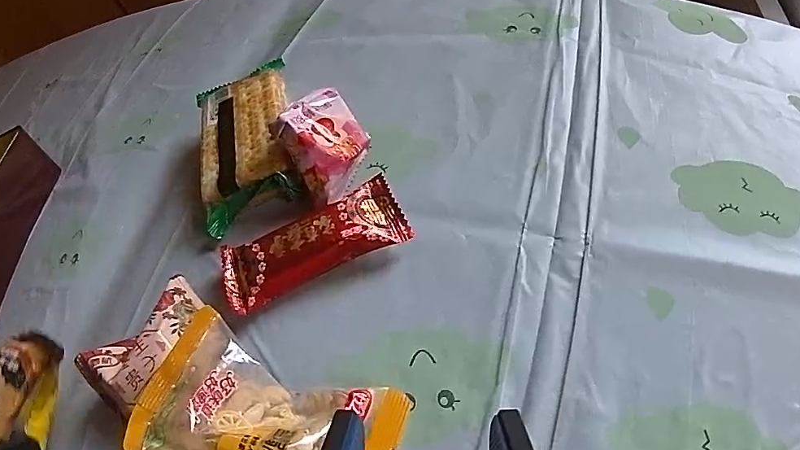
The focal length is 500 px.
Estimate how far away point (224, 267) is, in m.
0.204
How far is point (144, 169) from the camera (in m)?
0.272
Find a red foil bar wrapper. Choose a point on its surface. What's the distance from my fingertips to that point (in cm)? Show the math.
Where the fingertips would meet: pixel (429, 428), depth ~ 12.9 cm
Red foil bar wrapper: pixel (258, 270), depth ~ 19.6 cm
Forward = object depth - fingertip depth = 19.6 - 12.9 = 6.7 cm
Right of the fingertips ~ -6.9 cm
Down from the fingertips ~ -4.5 cm
Distance = sqrt(forward**2 + right**2 + down**2) = sqrt(6.7**2 + (-6.9)**2 + (-4.5)**2) = 10.6 cm
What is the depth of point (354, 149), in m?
0.218
